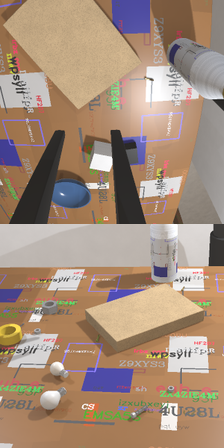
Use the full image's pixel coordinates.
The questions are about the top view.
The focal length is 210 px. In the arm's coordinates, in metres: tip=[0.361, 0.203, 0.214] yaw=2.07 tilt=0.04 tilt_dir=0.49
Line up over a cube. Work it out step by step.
Cube: at (101, 156)
Spot straight below the gripper: (96, 52)
Error right in the image ≈ 0.006 m
Error up in the image ≈ -0.205 m
Image right, in the arm's axes = (cos(yaw), sin(yaw)) = (cos(2.07), sin(2.07)) = (-0.479, 0.878)
Image up, in the arm's axes = (-sin(yaw), cos(yaw)) = (-0.878, -0.479)
Move = error right * image right + error up * image up = 0.006 * (-0.479, 0.878) + (-0.205) * (-0.878, -0.479) = (0.177, 0.103) m
New position = tip + move = (0.361, 0.203) + (0.177, 0.103) = (0.538, 0.306) m
Length of the move = sqrt(0.177^2 + 0.103^2) = 0.205 m
Lined up already (within 0.02 m)? 0.205 >= 0.02, so no
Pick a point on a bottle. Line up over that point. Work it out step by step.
Bottle: at (207, 71)
Spot straight below the gripper: (96, 52)
Error right in the image ≈ 0.138 m
Error up in the image ≈ 0.004 m
Image right, in the arm's axes = (cos(yaw), sin(yaw)) = (cos(2.07), sin(2.07)) = (-0.479, 0.878)
Image up, in the arm's axes = (-sin(yaw), cos(yaw)) = (-0.878, -0.479)
Move = error right * image right + error up * image up = 0.138 * (-0.479, 0.878) + 0.004 * (-0.878, -0.479) = (-0.070, 0.119) m
New position = tip + move = (0.361, 0.203) + (-0.070, 0.119) = (0.291, 0.322) m
Length of the move = sqrt((-0.070)^2 + 0.119^2) = 0.138 m
Lined up already (within 0.02 m)? 0.138 >= 0.02, so no
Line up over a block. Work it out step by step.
Block: at (131, 152)
Spot straight below the gripper: (96, 52)
Error right in the image ≈ 0.070 m
Error up in the image ≈ -0.215 m
Image right, in the arm's axes = (cos(yaw), sin(yaw)) = (cos(2.07), sin(2.07)) = (-0.479, 0.878)
Image up, in the arm's axes = (-sin(yaw), cos(yaw)) = (-0.878, -0.479)
Move = error right * image right + error up * image up = 0.070 * (-0.479, 0.878) + (-0.215) * (-0.878, -0.479) = (0.155, 0.164) m
New position = tip + move = (0.361, 0.203) + (0.155, 0.164) = (0.516, 0.367) m
Length of the move = sqrt(0.155^2 + 0.164^2) = 0.226 m
Lined up already (within 0.02 m)? 0.226 >= 0.02, so no
